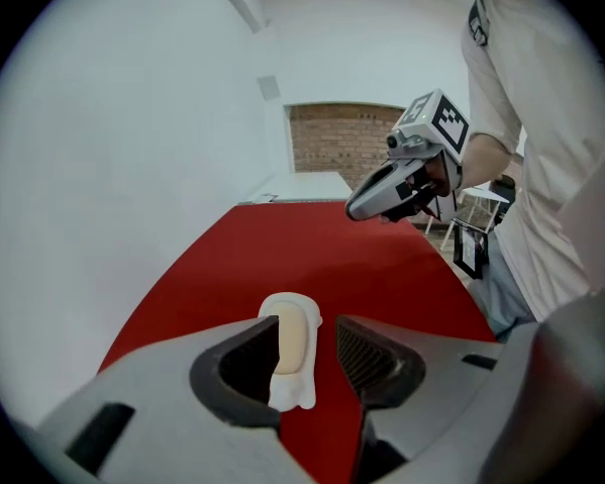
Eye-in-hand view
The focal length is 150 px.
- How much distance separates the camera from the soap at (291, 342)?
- approximately 16.5 cm
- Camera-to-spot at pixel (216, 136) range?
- approximately 57.2 cm
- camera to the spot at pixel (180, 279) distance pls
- approximately 33.6 cm
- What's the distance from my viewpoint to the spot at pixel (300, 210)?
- approximately 65.4 cm
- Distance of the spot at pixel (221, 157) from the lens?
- approximately 63.3 cm
